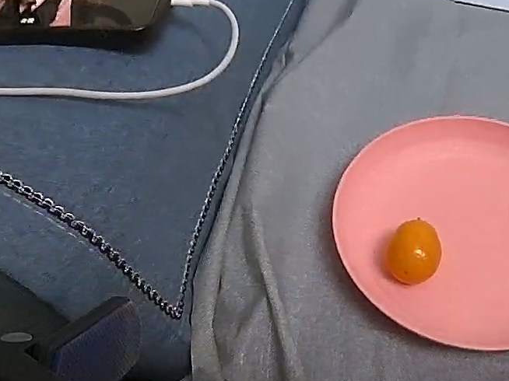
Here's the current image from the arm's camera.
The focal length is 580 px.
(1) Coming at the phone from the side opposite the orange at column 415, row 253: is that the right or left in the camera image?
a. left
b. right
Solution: a
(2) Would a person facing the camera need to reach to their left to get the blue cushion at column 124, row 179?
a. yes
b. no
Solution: b
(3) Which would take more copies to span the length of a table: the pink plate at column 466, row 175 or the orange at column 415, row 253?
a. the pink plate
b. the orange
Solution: b
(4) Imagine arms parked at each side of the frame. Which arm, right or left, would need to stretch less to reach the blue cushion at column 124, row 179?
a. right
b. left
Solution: b
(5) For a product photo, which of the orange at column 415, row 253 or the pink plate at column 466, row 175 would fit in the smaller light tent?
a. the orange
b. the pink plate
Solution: a
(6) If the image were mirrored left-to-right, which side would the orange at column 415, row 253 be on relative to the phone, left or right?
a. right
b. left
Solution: b
